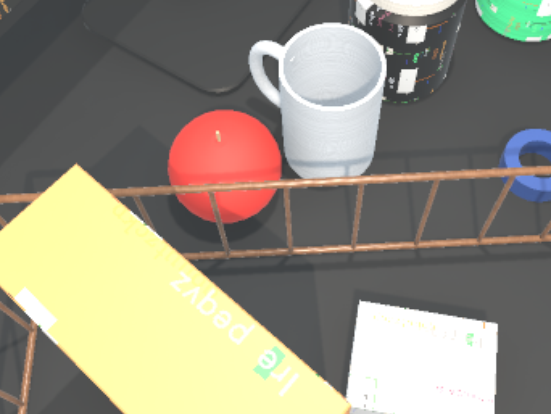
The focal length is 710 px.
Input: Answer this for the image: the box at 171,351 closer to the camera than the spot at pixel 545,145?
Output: yes
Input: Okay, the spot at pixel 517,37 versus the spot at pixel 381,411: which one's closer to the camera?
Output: spot at pixel 381,411
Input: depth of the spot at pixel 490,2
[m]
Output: 0.58
